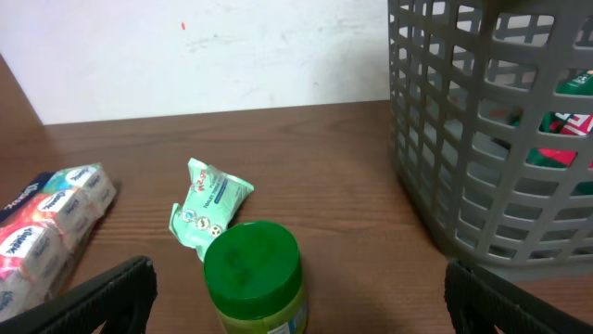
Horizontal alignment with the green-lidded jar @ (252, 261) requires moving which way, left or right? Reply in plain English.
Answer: My answer: left.
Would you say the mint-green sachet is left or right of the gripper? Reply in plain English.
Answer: Left, no doubt.
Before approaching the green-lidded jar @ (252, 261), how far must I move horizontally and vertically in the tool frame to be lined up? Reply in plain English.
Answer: Go 3.0cm left and 7.4cm down.
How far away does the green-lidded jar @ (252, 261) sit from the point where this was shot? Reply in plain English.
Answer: 20.3cm.
